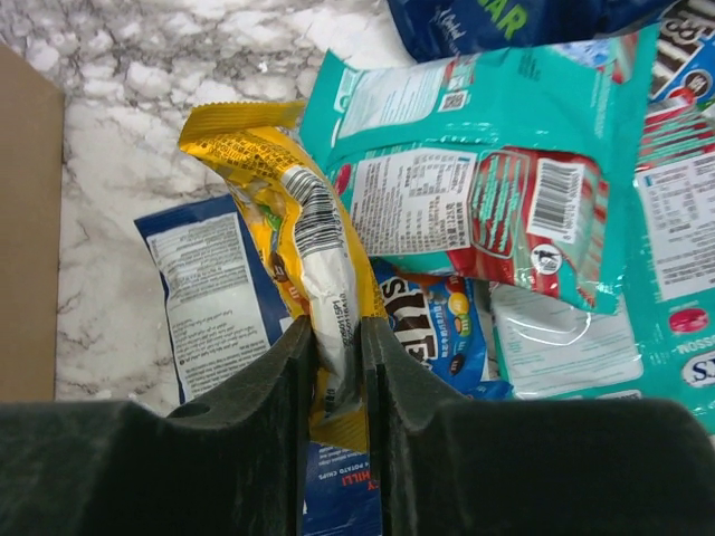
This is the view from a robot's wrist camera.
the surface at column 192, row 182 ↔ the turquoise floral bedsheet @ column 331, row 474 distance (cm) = Not in view
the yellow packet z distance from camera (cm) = 14.5
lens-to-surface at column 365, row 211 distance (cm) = 20.2
